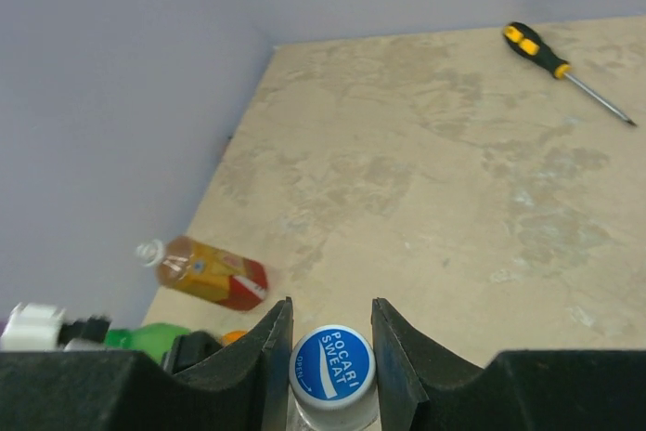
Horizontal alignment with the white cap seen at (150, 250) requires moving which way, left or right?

left

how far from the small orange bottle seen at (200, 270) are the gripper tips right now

0.372 m

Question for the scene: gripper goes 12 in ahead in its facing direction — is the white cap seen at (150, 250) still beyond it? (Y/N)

N

